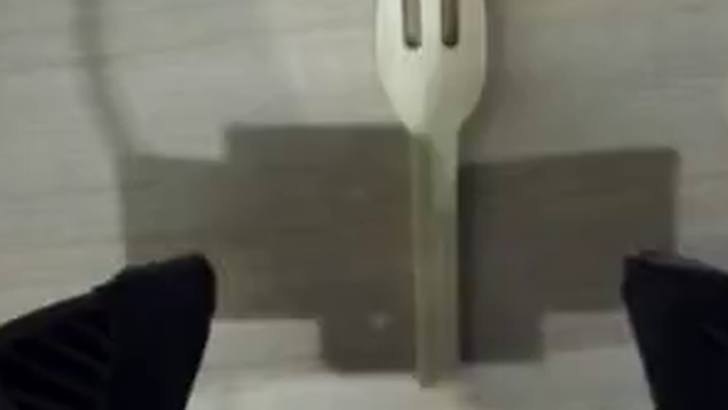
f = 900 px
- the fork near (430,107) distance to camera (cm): 21.0
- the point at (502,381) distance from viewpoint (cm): 24.0
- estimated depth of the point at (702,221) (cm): 22.0
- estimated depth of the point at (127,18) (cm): 21.3
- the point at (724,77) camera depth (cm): 20.7
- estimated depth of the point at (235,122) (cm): 21.9
